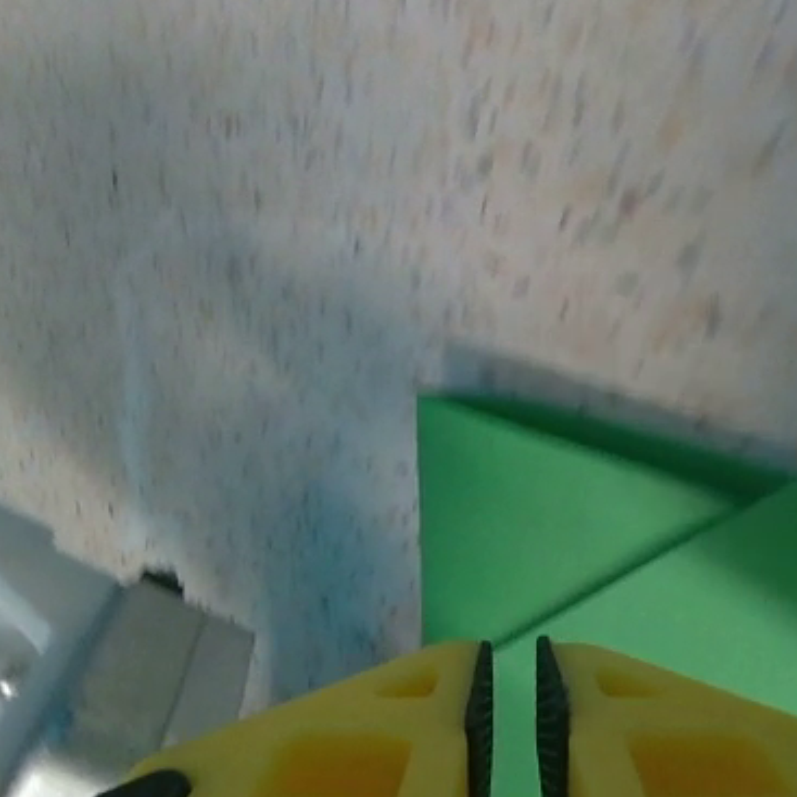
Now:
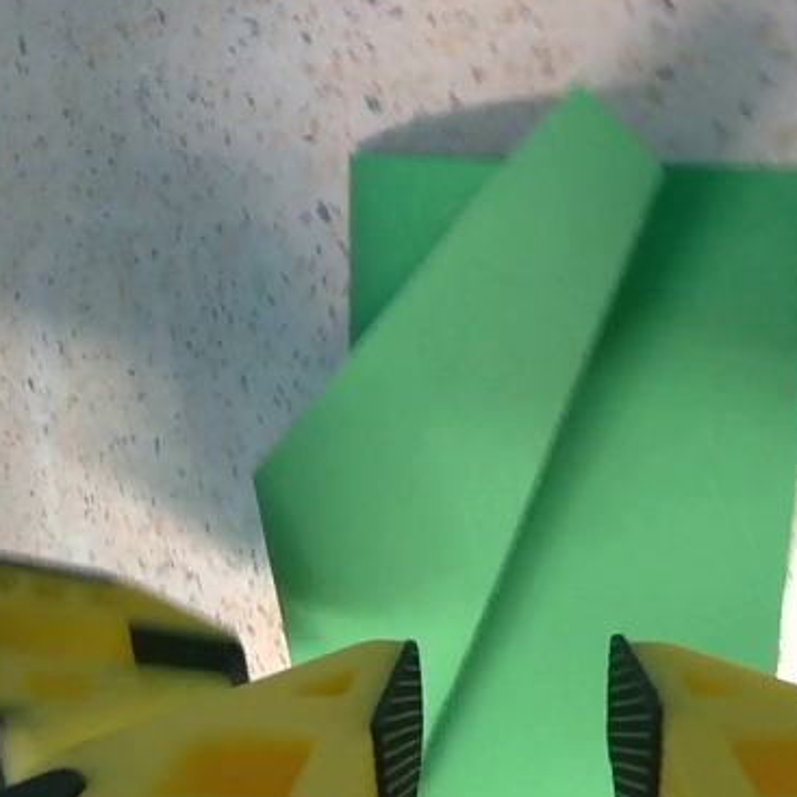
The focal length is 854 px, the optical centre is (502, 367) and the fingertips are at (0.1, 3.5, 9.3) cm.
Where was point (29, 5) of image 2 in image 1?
[122, 138]
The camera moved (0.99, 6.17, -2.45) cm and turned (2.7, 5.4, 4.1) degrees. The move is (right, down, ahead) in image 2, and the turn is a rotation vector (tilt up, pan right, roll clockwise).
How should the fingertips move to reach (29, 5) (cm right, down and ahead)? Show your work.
In image 1: (122, 138)
Lens distortion: small
Corrected for the turn = (122, 138) rotated by (-2.7, -5.4, -4.1) degrees = (11, 202)
Disparity in y = 202 - 5 = 197 px
Pixels from centre = 202 - 367 = -165 px
Depth = (focal length * move down - pixels from centre * move ahead) / disparity = (854 * 6.17 - (-165) * (-2.45)) / 197 = (5269.18 - 404.25) / 197 = 4864.93 / 197 = 24.7 cm
Right of the camera ≈ -13.9 cm
Down from the camera ≈ -10.6 cm
Offset = (right, down, depth) - fingertips = (-13.9, -10.6, 24.7) - (0.1, 3.5, 9.3) = (-14.0, -14.1, 15.4) cm
Between the fingers? no
